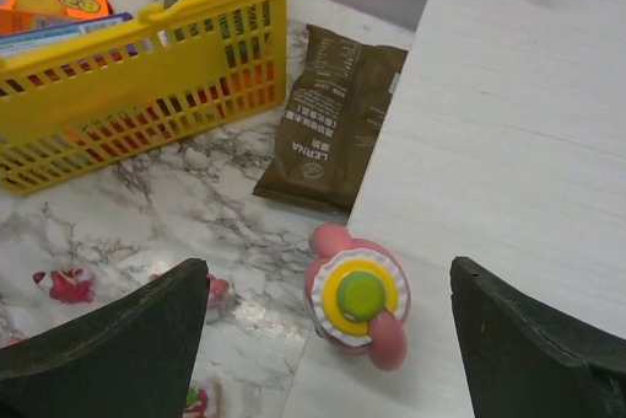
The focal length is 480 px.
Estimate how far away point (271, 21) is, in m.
0.522
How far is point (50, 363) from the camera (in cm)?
7.2
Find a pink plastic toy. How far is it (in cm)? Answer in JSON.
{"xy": [359, 296], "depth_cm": 16.2}
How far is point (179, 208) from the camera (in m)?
0.622
